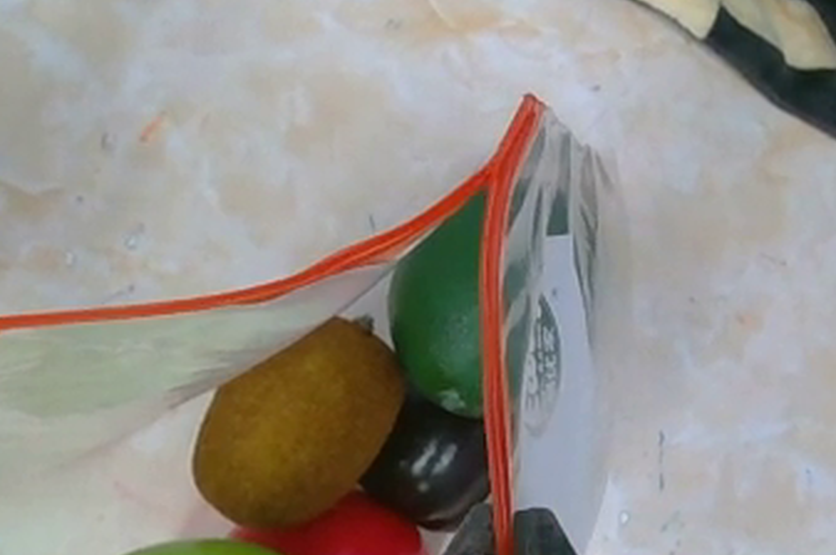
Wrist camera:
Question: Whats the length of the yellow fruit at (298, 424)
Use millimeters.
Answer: 68 mm or so.

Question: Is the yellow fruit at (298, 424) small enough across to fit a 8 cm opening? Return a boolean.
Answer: True

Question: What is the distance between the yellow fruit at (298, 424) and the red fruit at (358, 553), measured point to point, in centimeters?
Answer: They're about 5 cm apart.

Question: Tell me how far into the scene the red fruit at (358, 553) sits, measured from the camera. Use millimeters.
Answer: Maybe 294 mm.

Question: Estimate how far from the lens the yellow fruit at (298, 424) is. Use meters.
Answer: The yellow fruit at (298, 424) sits about 0.28 m away.

